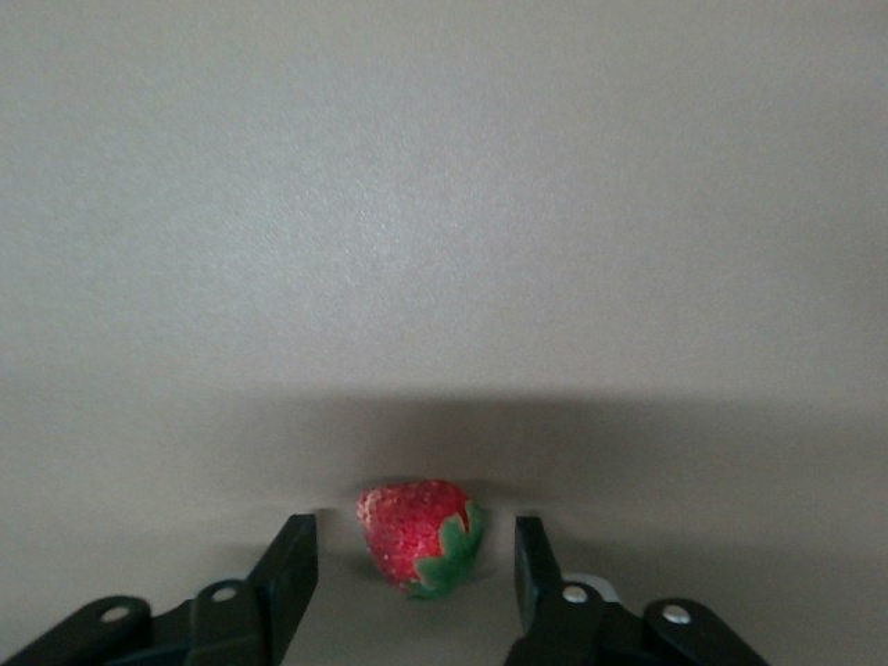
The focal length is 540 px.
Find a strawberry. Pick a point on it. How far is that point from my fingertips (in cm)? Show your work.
Where the fingertips would meet: at (414, 542), depth: about 16.4 cm
Strawberry: at (423, 526), depth: about 14.1 cm
Ahead = object depth - fingertip depth = 14.1 - 16.4 = -2.3 cm
Right of the fingertips: about 0.4 cm
Down from the fingertips: about -1.3 cm
Distance = sqrt(ahead^2 + right^2 + down^2) = sqrt((-2.3)^2 + 0.4^2 + (-1.3)^2) = 2.7 cm
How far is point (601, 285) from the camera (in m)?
0.16
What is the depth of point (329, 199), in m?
0.16
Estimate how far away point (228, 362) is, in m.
0.16
